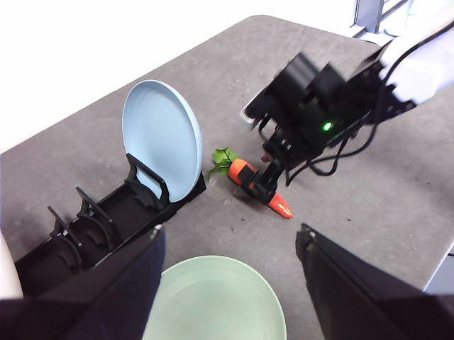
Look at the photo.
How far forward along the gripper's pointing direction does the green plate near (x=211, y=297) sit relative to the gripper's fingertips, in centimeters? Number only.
24

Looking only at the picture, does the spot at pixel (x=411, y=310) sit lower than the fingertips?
Yes

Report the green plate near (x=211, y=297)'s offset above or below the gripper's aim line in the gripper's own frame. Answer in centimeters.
24 down

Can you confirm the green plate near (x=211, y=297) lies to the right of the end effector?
No

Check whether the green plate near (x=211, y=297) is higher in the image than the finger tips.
No

